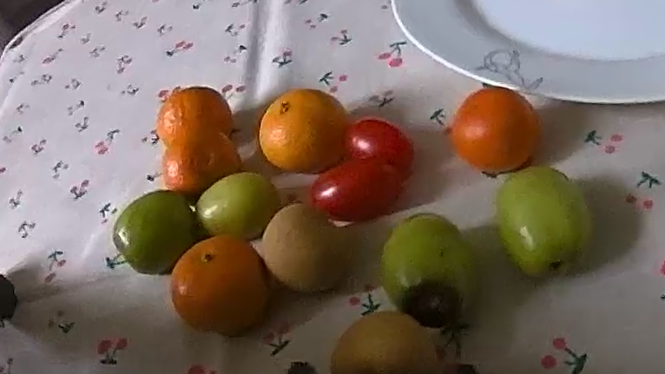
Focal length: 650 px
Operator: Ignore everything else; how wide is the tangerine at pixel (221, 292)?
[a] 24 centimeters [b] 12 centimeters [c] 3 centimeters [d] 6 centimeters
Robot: c
